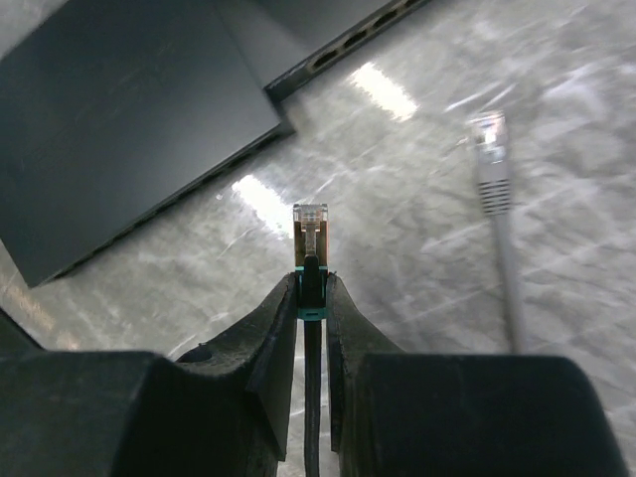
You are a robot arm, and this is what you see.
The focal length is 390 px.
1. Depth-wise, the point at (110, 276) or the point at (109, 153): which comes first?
The point at (109, 153).
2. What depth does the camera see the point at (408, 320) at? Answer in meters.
0.190 meters.
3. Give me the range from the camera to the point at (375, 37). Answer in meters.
0.174 meters.
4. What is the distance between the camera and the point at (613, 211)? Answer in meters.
0.167 meters.
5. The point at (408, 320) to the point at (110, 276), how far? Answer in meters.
0.165 meters.
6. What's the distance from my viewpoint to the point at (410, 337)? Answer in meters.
0.191 meters.
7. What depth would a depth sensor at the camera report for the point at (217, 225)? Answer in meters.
0.202 meters.
